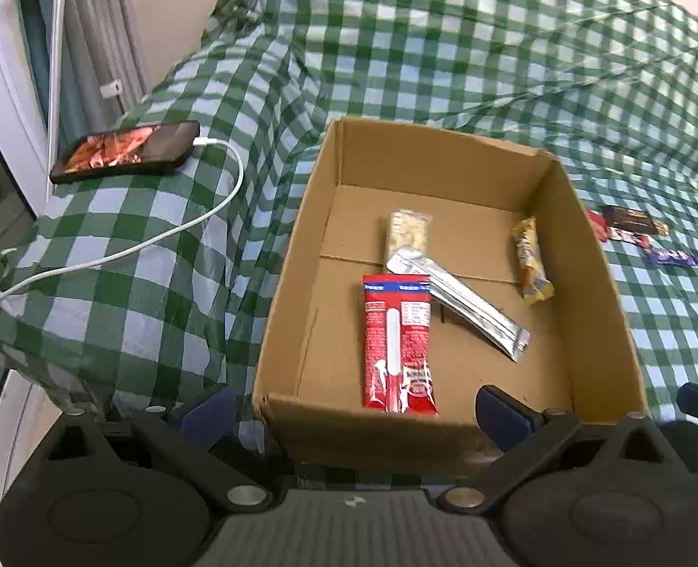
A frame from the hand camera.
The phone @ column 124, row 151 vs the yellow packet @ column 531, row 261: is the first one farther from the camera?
No
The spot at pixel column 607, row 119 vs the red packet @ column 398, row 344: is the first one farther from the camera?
Yes
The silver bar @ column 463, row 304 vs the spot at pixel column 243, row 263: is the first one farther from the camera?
No
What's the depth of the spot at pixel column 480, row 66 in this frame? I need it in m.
Approximately 0.575 m.
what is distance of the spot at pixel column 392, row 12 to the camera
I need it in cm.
About 53.3 cm from the camera.
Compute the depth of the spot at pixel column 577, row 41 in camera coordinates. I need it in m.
I'd estimate 0.505 m.
